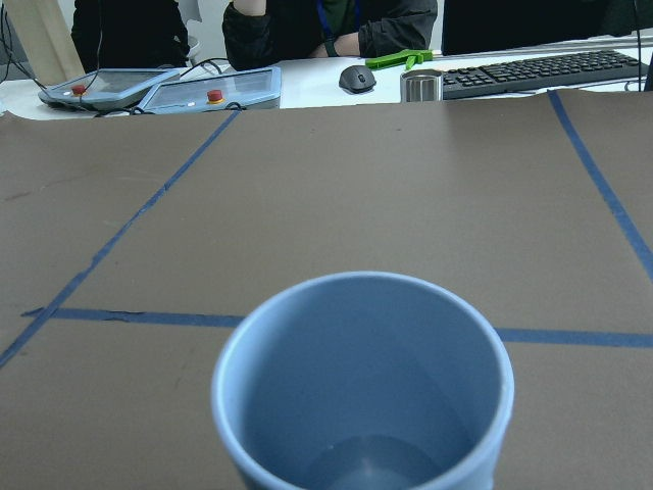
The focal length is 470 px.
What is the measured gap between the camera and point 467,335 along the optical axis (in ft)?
0.464

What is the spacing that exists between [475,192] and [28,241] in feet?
1.296

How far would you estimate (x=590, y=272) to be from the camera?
30.5 cm

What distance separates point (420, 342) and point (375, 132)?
1.342ft

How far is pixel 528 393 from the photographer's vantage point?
23.6 centimetres

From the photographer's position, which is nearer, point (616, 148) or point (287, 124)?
point (616, 148)

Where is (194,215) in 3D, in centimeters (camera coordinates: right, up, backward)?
(-12.0, 2.5, -42.3)

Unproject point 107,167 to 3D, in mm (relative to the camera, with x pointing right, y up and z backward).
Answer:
(-250, 86, -537)

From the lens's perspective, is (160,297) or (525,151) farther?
(525,151)

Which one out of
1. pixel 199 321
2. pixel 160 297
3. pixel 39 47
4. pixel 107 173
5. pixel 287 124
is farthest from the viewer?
pixel 39 47

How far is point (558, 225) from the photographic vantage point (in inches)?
13.83

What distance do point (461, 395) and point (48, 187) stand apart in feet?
1.662

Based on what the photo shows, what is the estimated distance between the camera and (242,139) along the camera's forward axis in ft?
1.847

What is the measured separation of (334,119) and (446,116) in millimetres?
135

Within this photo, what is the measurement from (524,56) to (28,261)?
3.342 feet

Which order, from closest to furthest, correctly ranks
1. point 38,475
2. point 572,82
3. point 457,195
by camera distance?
point 38,475 < point 457,195 < point 572,82

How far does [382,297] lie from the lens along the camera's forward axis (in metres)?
0.158

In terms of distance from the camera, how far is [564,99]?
554 mm

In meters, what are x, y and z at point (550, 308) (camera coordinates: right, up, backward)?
(0.133, -0.039, -0.282)

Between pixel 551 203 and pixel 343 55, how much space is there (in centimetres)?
98.0

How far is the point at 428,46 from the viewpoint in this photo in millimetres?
1171

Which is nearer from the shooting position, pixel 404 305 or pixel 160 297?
pixel 404 305

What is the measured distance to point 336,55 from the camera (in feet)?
4.072
